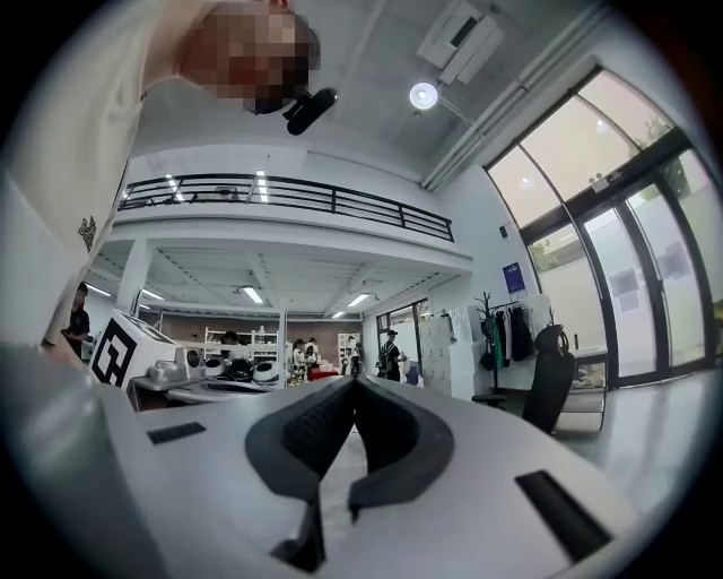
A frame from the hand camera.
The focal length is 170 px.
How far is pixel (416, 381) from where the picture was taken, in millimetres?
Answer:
3485
